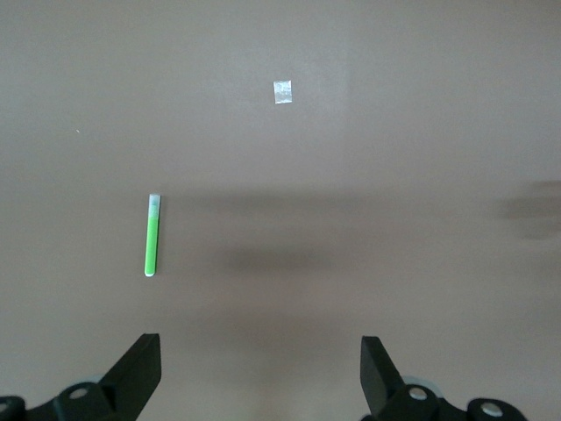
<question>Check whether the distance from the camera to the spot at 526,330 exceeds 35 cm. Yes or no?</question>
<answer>Yes</answer>
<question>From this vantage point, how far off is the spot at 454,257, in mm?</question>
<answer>534 mm</answer>
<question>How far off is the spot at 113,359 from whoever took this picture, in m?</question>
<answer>0.583 m</answer>
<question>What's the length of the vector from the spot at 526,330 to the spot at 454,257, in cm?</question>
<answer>18.7 cm</answer>
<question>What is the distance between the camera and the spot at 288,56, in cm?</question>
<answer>46.7 cm</answer>
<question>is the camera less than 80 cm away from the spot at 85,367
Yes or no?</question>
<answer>Yes</answer>
